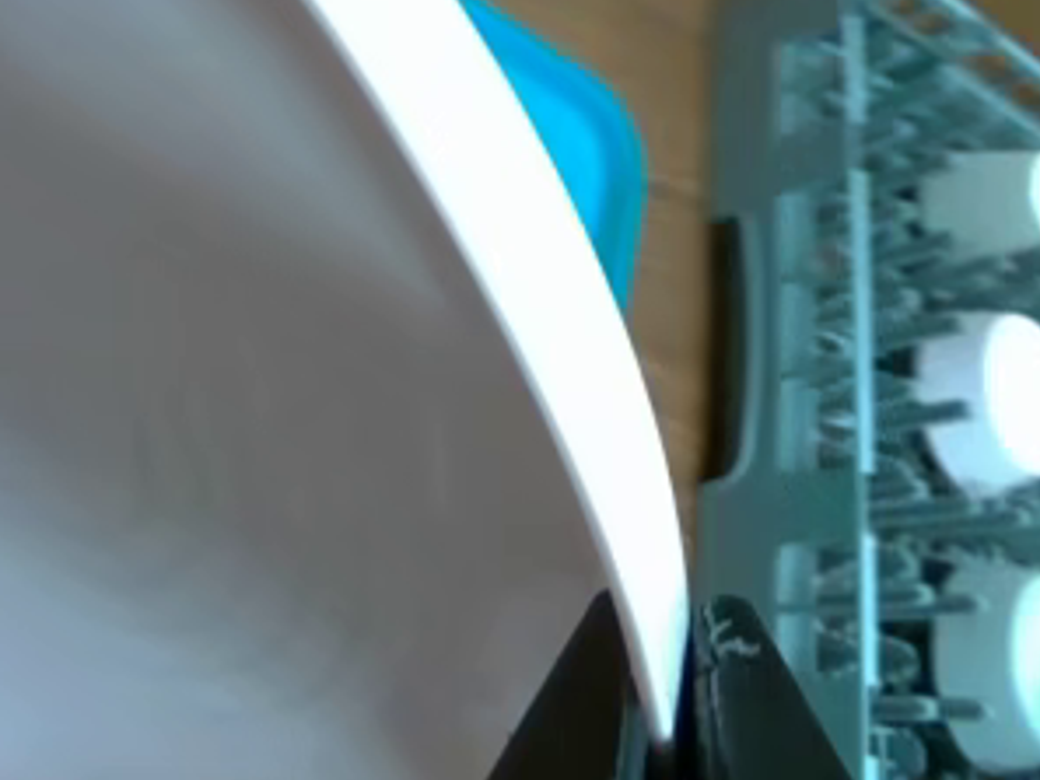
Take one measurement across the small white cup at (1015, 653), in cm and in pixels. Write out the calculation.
Actual size ≈ 10.4 cm
Endpoints: (1002, 569), (1035, 769)
Size in the image = sqrt((1035 - 1002)^2 + (769 - 569)^2) = 203 px
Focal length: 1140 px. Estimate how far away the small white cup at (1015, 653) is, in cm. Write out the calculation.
Distance from the camera = focal length * actual size / size in the image = 1140 * 10.4 / 203 = 58.4 cm
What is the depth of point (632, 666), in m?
0.08
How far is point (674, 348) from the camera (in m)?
0.61
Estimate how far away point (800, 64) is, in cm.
64.9
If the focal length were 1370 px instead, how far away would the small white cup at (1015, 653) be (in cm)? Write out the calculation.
Distance from the camera = focal length * actual size / size in the image = 1370 * 10.4 / 203 = 70.2 cm
